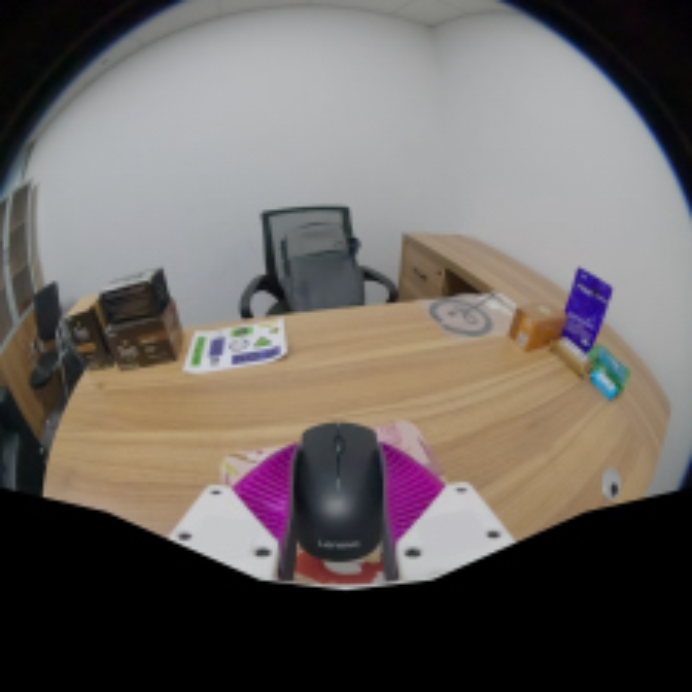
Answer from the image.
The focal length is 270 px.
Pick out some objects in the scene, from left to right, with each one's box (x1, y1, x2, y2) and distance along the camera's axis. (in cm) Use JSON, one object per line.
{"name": "brown box", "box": [105, 300, 182, 371], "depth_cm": 39.6}
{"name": "sticker sheet", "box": [182, 318, 287, 374], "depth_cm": 49.0}
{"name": "black office chair", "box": [238, 207, 399, 318], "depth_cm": 109.3}
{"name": "wooden drawer cabinet", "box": [399, 238, 482, 303], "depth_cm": 120.9}
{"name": "brown box", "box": [510, 303, 565, 352], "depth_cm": 46.1}

